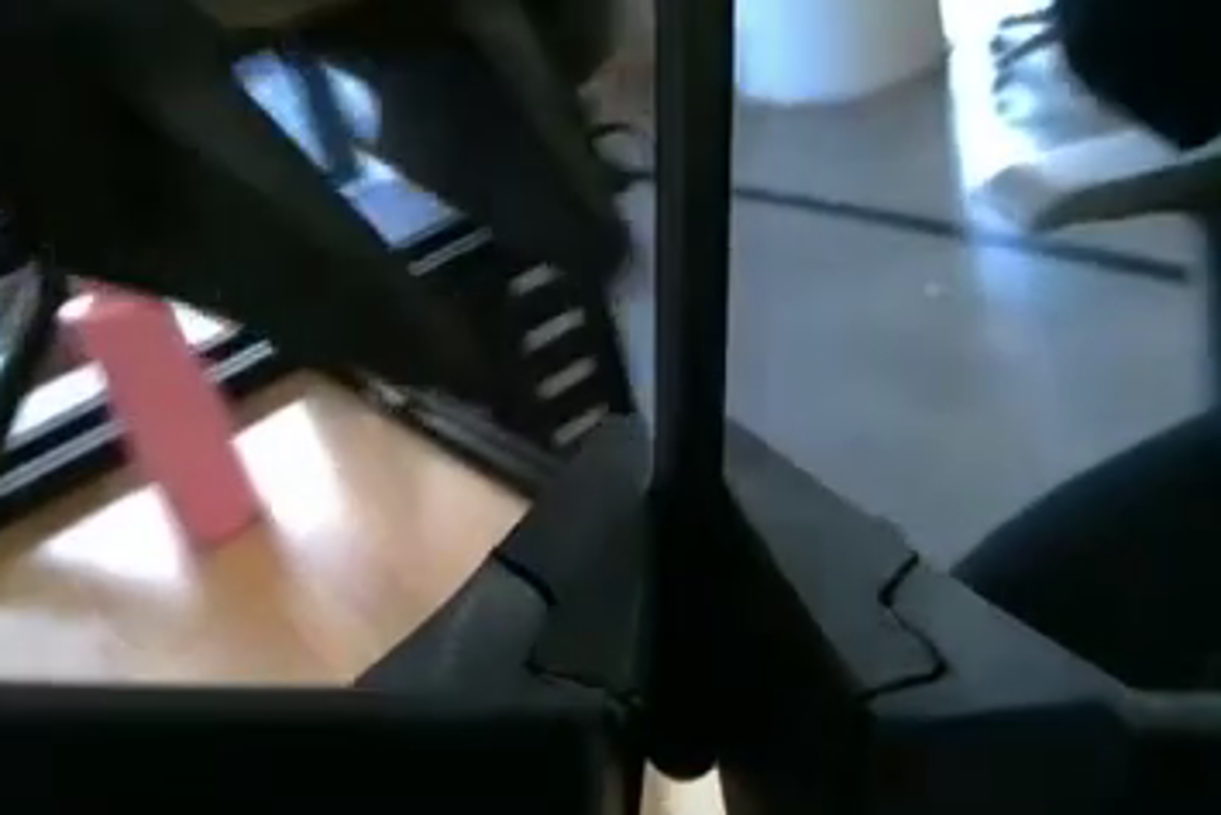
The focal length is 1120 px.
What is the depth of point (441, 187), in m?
0.224
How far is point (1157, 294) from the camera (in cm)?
207.4
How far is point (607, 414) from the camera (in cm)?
86.8
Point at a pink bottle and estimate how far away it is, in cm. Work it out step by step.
Position in the image: (170, 404)
Endpoints: (120, 431), (216, 383)
Span in the image = sqrt((216 - 120)^2 + (431 - 383)^2) = 107 px
Physical span: about 5.0 cm
Depth = focal length * physical span / span in the image = 1120 * 5.0 / 107 = 52.3 cm
